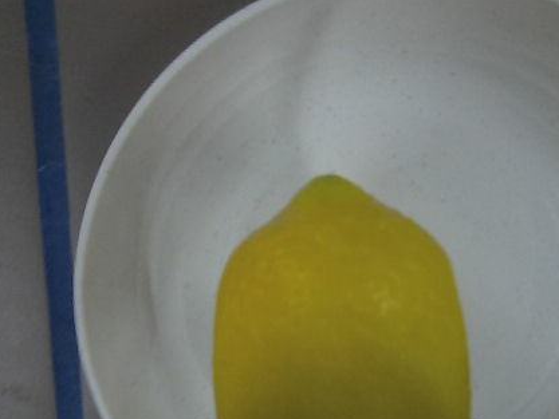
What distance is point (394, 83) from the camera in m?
0.19

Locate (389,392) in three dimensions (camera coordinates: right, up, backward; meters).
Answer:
(0.021, -0.035, -0.118)

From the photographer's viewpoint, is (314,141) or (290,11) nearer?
(290,11)

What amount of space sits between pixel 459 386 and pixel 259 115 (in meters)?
0.11

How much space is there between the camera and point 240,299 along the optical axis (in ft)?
0.41

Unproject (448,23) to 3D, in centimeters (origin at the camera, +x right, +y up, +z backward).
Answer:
(4.9, 5.4, -18.2)

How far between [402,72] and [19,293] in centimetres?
15.0

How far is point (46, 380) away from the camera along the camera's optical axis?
223mm

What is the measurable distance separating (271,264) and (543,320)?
0.400 feet

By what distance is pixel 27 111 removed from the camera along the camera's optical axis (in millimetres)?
210

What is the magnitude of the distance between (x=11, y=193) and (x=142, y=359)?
7.2cm

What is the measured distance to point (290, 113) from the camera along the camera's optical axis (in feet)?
0.65

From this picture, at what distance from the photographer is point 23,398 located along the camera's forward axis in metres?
0.23

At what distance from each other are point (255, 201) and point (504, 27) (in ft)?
0.30

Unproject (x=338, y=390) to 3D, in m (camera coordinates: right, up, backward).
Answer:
(0.011, -0.035, -0.118)

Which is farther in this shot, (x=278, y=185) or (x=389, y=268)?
(x=278, y=185)

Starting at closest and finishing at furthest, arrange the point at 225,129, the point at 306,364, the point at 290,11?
1. the point at 306,364
2. the point at 290,11
3. the point at 225,129

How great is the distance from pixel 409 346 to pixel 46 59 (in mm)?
154

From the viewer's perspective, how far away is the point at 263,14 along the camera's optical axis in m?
0.17

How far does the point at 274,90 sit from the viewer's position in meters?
0.19

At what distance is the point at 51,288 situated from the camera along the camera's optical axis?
0.22m

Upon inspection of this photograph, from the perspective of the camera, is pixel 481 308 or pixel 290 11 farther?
pixel 481 308

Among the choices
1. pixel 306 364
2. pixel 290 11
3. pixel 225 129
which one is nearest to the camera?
pixel 306 364
